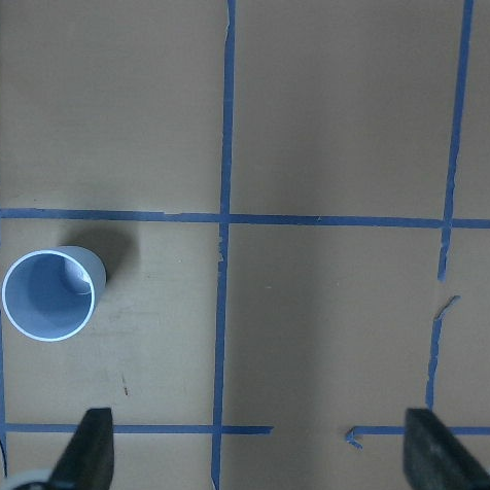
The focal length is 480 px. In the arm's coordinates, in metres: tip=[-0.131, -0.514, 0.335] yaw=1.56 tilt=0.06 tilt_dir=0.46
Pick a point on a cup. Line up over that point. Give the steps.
Cup: pixel (54, 287)
Going straight down, the gripper lands at: (220, 249)
Gap right in the picture ≈ -0.174 m
Gap up in the picture ≈ -0.035 m
Picture right, in the arm's axes = (cos(yaw), sin(yaw)) = (cos(1.56), sin(1.56)) = (0.011, 1.000)
Picture up, in the arm's axes = (-sin(yaw), cos(yaw)) = (-1.000, 0.011)
Move = gap right × picture right + gap up × picture up = -0.174 × (0.011, 1.000) + (-0.035) × (-1.000, 0.011) = (0.033, -0.174) m
Target = tip + move = (-0.131, -0.514) + (0.033, -0.174) = (-0.098, -0.688) m
Length of the move = √(0.033² + (-0.174)²) = 0.177 m
Lined up to begin with (within 0.02 m)? 0.177 ≥ 0.02, so no
